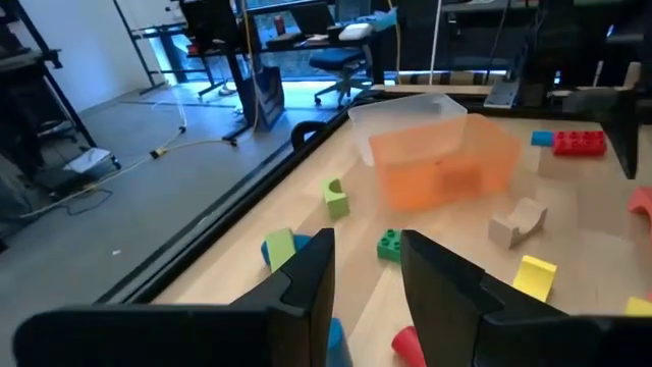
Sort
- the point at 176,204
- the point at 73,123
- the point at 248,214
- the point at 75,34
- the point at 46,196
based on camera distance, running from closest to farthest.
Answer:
the point at 248,214
the point at 176,204
the point at 46,196
the point at 73,123
the point at 75,34

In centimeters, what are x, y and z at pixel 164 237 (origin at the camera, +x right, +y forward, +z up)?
(-96.5, 192.4, -29.1)

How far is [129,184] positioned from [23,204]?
27.28 inches

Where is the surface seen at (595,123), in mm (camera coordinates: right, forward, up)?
(465, 569, 111)

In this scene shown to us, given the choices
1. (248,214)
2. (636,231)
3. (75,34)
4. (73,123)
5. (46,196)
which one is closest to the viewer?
(636,231)

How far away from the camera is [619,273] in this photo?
1.070ft

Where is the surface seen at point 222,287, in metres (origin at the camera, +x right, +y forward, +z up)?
(-0.129, 0.399, -0.122)

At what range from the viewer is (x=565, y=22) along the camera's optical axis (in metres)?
0.529

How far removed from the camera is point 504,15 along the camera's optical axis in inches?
33.90

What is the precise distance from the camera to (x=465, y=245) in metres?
0.391

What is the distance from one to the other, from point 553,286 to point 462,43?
3.214ft

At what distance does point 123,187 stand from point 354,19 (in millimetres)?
2100

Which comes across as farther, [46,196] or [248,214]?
[46,196]

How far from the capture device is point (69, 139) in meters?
3.224

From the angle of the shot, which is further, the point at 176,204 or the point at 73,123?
the point at 73,123

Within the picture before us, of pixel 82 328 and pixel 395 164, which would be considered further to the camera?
pixel 395 164

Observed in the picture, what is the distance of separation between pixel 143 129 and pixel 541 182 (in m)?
3.804

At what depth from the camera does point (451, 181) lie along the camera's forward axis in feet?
1.455

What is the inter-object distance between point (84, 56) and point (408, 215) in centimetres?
466.2

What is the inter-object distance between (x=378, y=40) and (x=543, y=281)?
215.4 centimetres

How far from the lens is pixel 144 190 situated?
2.444m

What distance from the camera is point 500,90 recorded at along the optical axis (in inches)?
27.62

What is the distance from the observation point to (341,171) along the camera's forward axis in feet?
1.899
